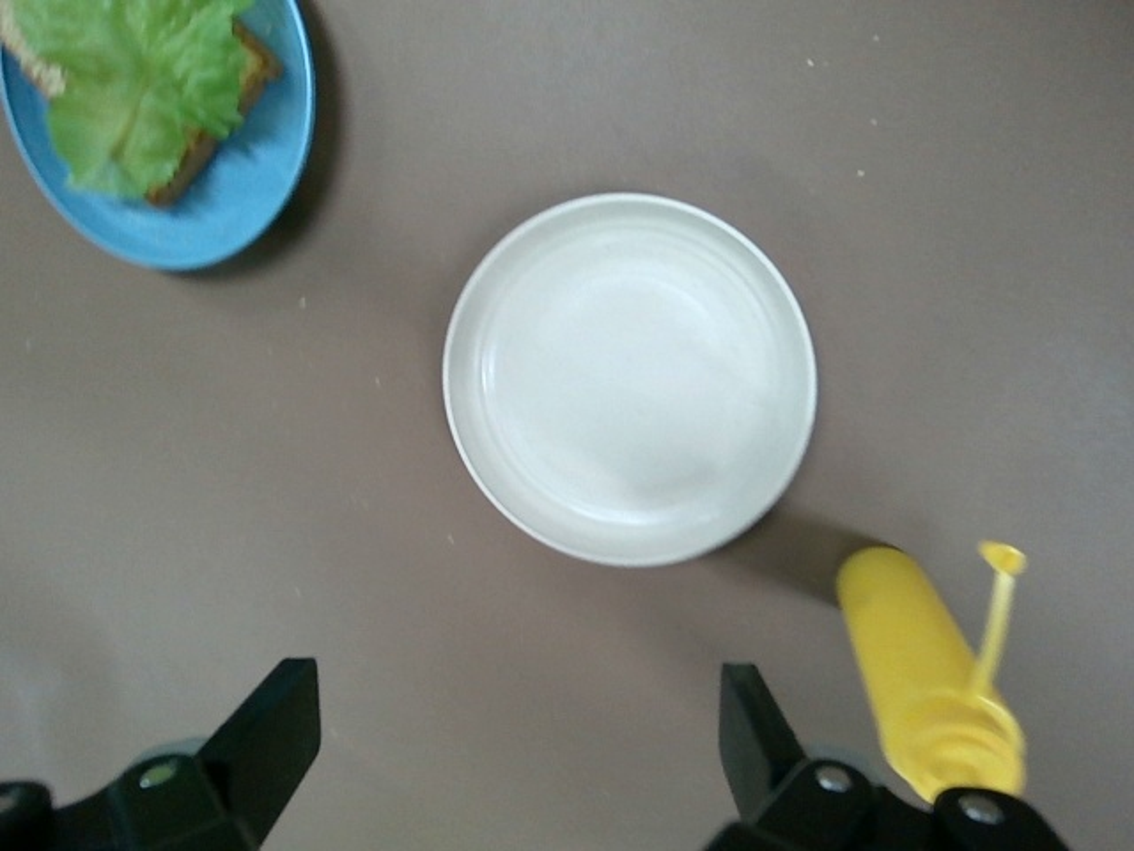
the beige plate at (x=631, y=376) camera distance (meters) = 0.380
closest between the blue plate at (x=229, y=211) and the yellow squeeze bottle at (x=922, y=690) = yellow squeeze bottle
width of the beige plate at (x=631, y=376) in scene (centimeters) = 19.8
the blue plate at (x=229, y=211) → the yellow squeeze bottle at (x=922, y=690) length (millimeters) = 423
